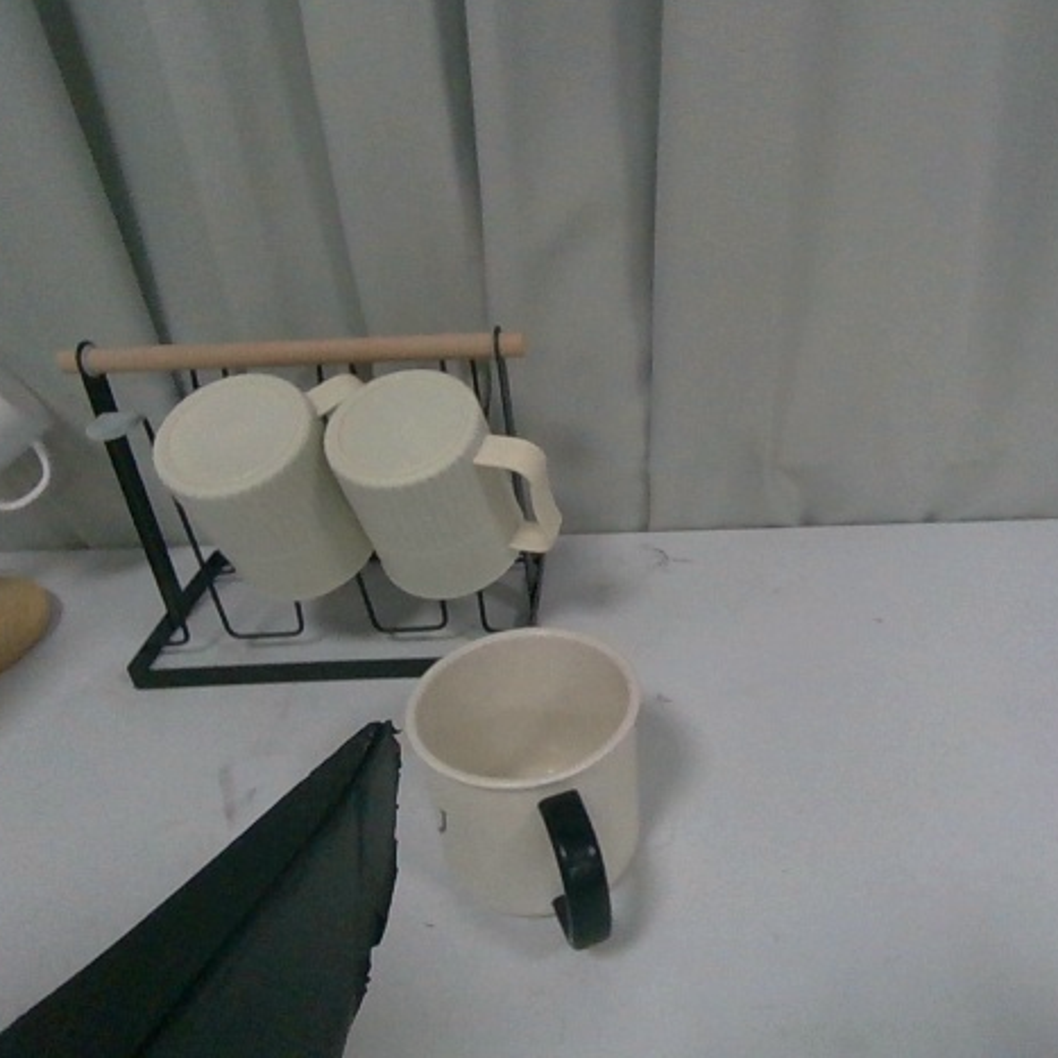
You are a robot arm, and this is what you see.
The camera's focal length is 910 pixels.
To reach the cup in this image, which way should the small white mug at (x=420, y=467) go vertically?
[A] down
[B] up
A

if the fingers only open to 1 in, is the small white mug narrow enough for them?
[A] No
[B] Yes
A

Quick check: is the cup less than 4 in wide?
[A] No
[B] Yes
B

